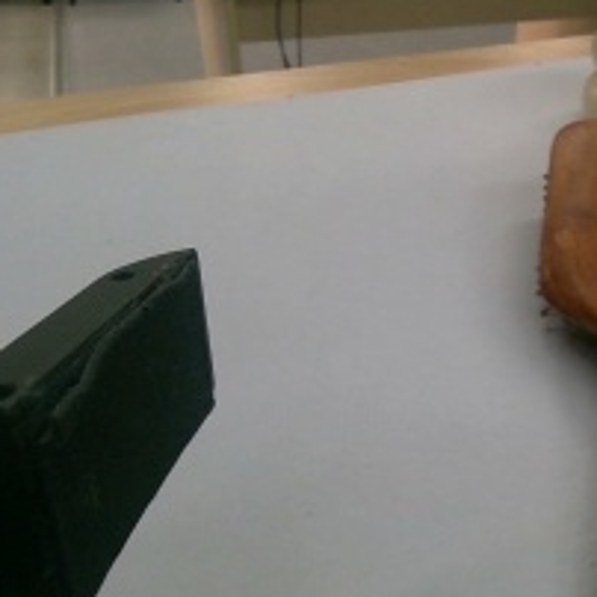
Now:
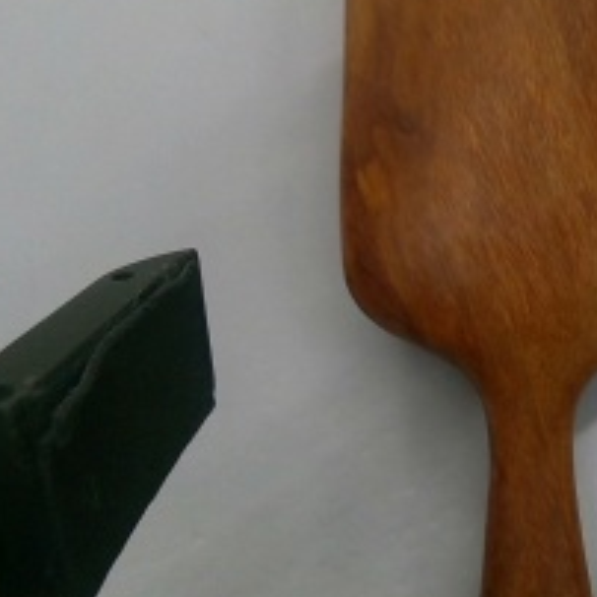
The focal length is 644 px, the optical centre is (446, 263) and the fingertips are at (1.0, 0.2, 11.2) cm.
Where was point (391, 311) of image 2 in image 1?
[571, 296]
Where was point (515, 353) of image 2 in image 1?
out of view
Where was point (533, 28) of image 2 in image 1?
out of view
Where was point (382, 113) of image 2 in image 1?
[572, 210]
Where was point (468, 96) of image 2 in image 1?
out of view
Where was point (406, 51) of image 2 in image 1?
[587, 187]
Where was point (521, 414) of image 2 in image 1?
out of view
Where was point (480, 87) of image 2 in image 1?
out of view
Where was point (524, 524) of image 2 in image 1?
out of view
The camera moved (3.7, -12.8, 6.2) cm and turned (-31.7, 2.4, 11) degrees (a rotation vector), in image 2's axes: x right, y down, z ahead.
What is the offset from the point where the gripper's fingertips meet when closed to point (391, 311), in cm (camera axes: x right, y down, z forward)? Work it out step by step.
Same point in image 1: (571, 296)
Lens distortion: small
Corrected for the turn = (571, 296) rotated by (31.7, -2.4, -11) degrees = (526, -114)
Parallax in y = -114 - 311 = -425 px
Pixels from centre = -114 - 263 = -377 px
Depth = (focal length × move down - pixels from centre × move ahead) / parallax = (644 × (-12.8) - (-377) × 6.2) / (-425) = (-8243.2 - (-2337.4)) / (-425) = -5905.8 / (-425) = 13.9 cm
Right of the camera = (x - centre x) × depth / focal length = (391 - 446) × 13.9 / 644 = -1.2 cm
Down from the camera = (y - centre y) × depth / focal length = (311 - 263) × 13.9 / 644 = 1.0 cm
Offset = (right, down, depth) - fingertips = (-1.2, 1.0, 13.9) - (1.0, 0.2, 11.2) = (-2.2, 0.8, 2.7) cm
Is that point where the fingertips would close? no
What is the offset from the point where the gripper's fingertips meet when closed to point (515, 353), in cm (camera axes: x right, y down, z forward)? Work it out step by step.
Same point in image 1: out of view, so can't triangulate
Estimated depth ≈ 13.3 cm
Right of the camera = (x - centre x) × depth / focal length = (515 - 446) × 13.3 / 644 = 1.4 cm
Down from the camera = (y - centre y) × depth / focal length = (353 - 263) × 13.3 / 644 = 1.9 cm
Offset = (right, down, depth) - fingertips = (1.4, 1.9, 13.3) - (1.0, 0.2, 11.2) = (0.4, 1.7, 2.1) cm
Is that point where the fingertips would close? no
